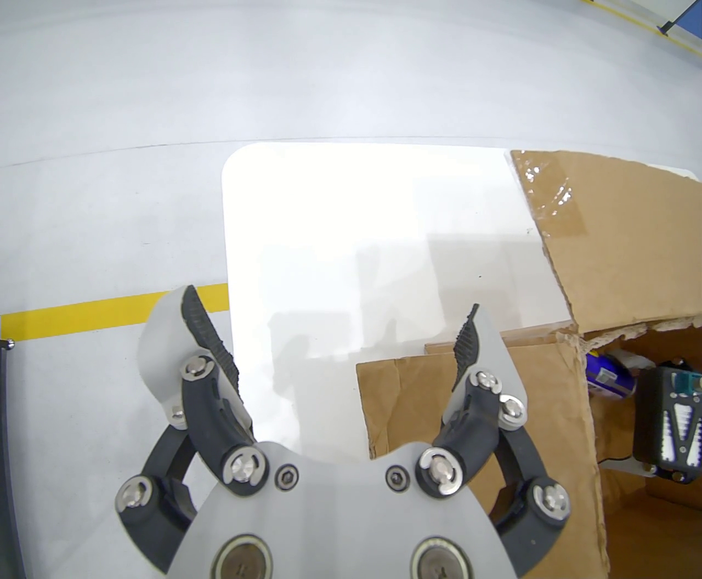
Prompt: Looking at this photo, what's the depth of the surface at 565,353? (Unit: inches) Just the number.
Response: 5.8

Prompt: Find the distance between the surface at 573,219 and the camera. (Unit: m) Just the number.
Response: 0.147

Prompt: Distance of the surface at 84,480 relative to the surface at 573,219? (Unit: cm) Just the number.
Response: 122.7

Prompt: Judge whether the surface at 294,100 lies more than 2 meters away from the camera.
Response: No

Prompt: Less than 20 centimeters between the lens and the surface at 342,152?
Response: No

